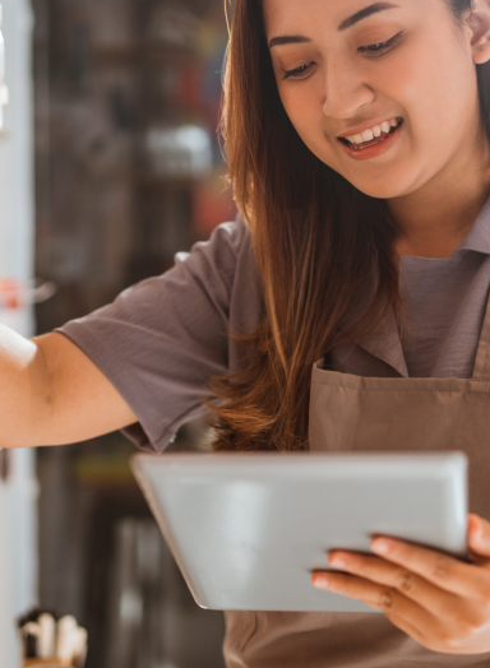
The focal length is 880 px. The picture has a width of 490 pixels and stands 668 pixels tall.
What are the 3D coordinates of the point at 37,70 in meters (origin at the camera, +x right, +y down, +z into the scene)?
(-0.62, -0.79, 2.58)

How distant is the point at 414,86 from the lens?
0.98 metres

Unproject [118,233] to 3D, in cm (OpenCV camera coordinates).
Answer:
(-38, -30, 259)

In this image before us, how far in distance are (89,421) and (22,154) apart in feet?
5.36

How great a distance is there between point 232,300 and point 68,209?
1499mm

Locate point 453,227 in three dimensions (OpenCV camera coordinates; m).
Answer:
(0.28, -0.14, 1.15)

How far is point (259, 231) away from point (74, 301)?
4.96 feet

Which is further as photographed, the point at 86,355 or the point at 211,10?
the point at 211,10

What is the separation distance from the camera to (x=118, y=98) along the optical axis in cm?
256

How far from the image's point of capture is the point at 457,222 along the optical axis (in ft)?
3.75

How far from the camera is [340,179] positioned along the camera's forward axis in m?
1.23

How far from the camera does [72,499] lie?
2.67 m

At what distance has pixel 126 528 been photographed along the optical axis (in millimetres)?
2640

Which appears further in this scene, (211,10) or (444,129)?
(211,10)

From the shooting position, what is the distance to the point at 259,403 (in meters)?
1.16

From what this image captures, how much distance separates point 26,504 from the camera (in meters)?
2.68

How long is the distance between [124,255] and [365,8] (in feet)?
5.60

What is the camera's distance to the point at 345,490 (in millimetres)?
677

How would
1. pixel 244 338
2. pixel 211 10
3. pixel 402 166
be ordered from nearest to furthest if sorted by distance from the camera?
pixel 402 166 → pixel 244 338 → pixel 211 10

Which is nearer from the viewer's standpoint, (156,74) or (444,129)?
(444,129)

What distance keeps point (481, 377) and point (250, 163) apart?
0.44m

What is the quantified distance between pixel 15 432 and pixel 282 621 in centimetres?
40

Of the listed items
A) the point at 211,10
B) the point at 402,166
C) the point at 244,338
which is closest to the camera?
the point at 402,166
